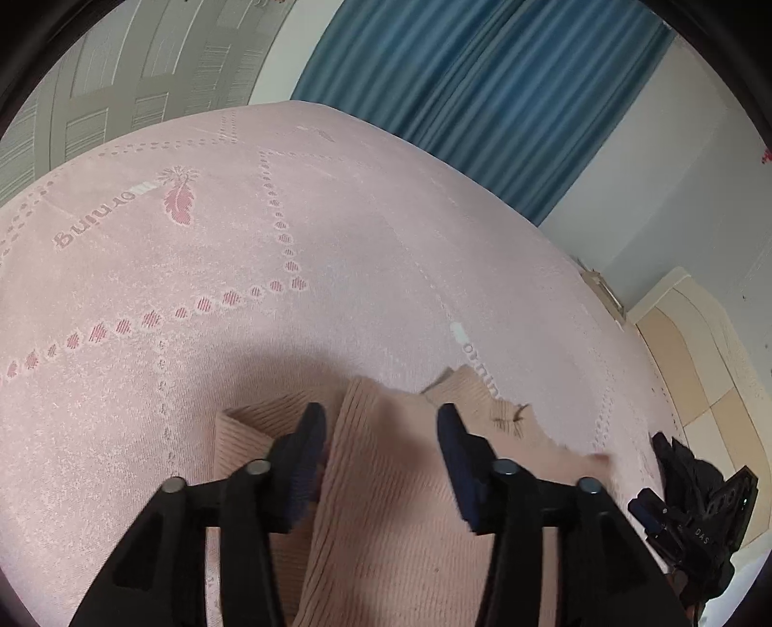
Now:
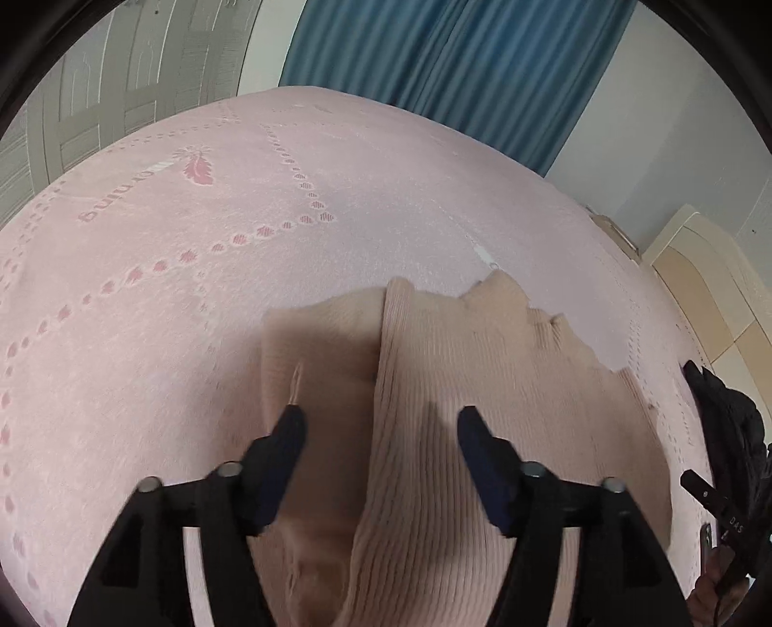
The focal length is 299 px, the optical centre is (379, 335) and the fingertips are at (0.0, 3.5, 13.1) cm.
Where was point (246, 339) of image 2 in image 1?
[201, 429]
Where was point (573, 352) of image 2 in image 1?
[535, 445]
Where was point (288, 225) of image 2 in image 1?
[257, 292]
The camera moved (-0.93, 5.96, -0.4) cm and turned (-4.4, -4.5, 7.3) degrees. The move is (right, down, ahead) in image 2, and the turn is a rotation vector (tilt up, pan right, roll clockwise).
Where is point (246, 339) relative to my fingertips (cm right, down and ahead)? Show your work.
Match in image 1: (201, 429)
Lens distortion: too large to triangulate
Estimated depth ≈ 18.1 cm
Right of the camera ≈ -8.7 cm
Down from the camera ≈ 0.3 cm
From the fingertips = (right, down, depth) − fingertips = (-8.7, 0.3, 18.1) − (0.0, 3.5, 13.1) = (-8.7, -3.2, 5.0) cm
Between the fingers? no
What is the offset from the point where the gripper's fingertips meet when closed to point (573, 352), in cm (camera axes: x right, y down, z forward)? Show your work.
Match in image 1: (535, 445)
Lens distortion: too large to triangulate
Estimated depth ≈ 27.9 cm
Right of the camera ≈ 21.3 cm
Down from the camera ≈ 1.9 cm
From the fingertips = (right, down, depth) − fingertips = (21.3, 1.9, 27.9) − (0.0, 3.5, 13.1) = (21.3, -1.6, 14.8) cm
Between the fingers? no
